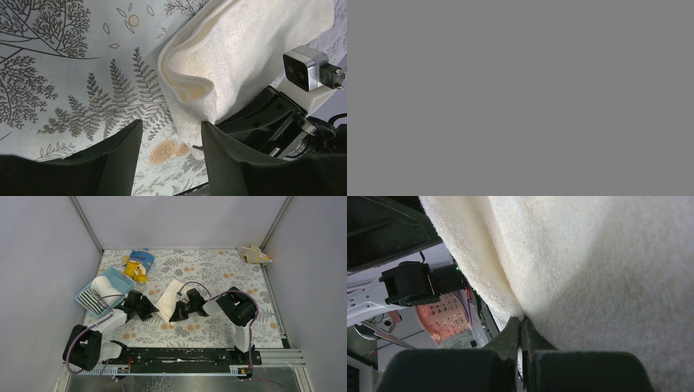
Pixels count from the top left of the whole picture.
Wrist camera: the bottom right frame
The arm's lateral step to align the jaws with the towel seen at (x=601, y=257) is 2.9 cm right.
